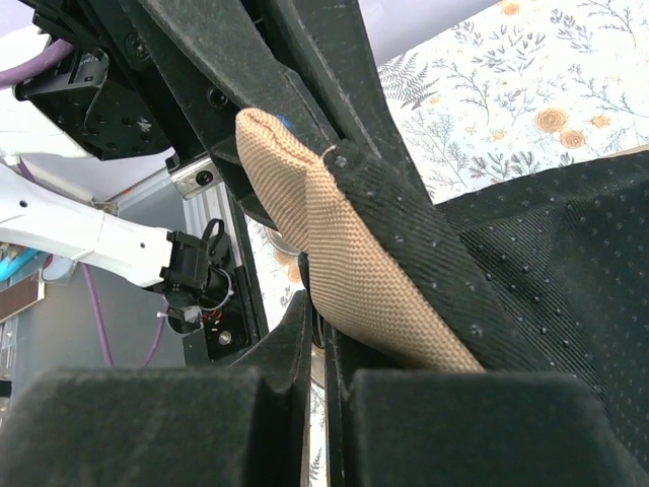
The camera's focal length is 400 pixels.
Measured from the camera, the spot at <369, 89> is 8.5cm away.
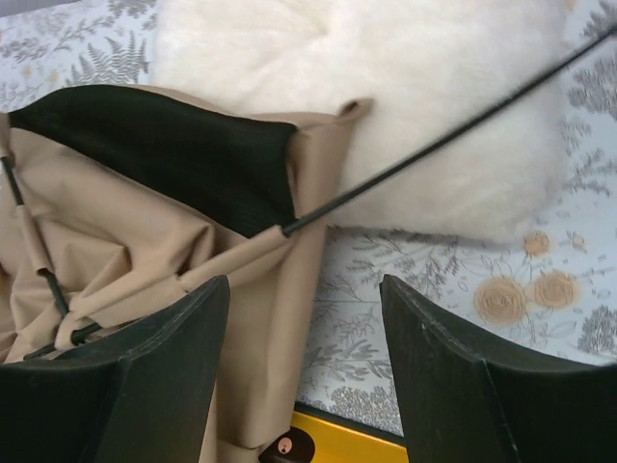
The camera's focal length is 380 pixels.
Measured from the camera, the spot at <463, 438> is 7.1cm away.
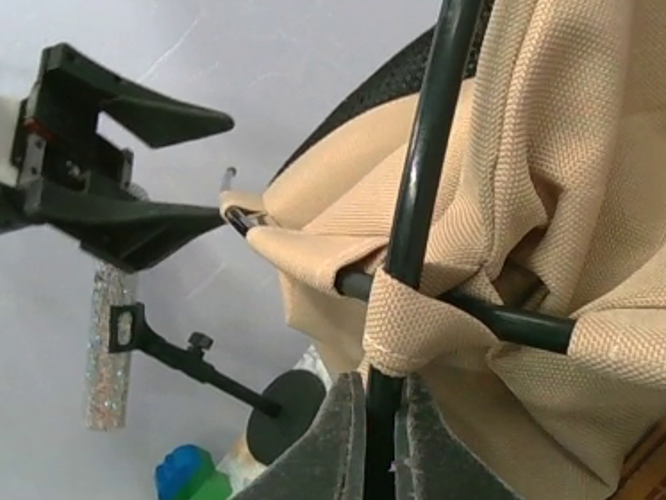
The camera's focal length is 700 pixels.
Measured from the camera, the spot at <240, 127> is 75.2cm away.
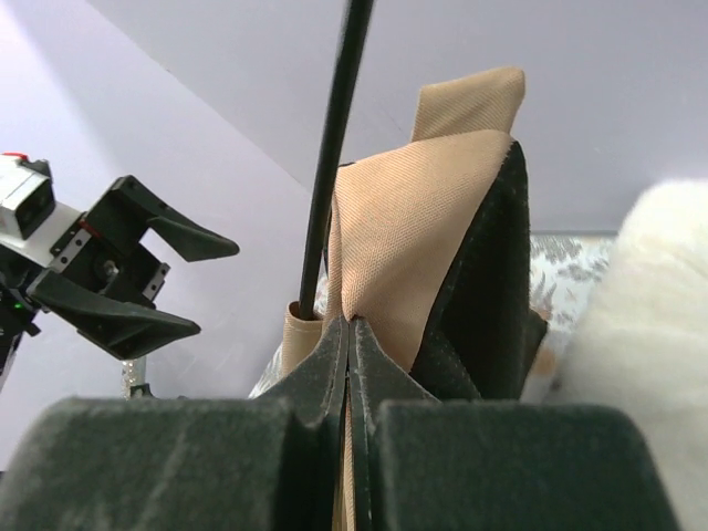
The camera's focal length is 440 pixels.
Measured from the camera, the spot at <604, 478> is 3.0cm away.
